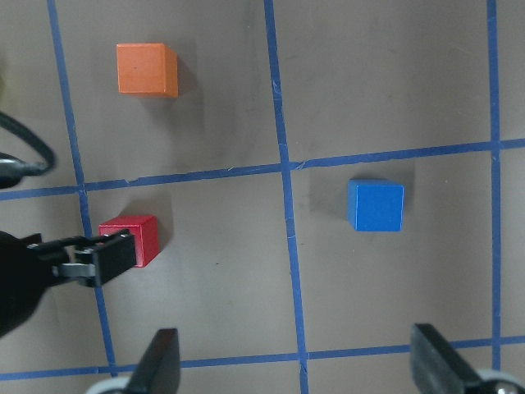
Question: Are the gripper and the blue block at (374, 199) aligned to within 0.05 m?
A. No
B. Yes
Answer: A

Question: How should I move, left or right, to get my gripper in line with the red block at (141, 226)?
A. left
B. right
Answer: A

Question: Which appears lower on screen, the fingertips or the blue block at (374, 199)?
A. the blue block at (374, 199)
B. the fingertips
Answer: B

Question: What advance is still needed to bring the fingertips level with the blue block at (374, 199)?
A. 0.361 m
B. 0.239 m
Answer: B

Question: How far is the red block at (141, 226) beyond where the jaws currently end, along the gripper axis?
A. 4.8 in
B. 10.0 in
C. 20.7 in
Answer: B

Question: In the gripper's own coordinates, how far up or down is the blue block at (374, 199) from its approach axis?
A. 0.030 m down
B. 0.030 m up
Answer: B

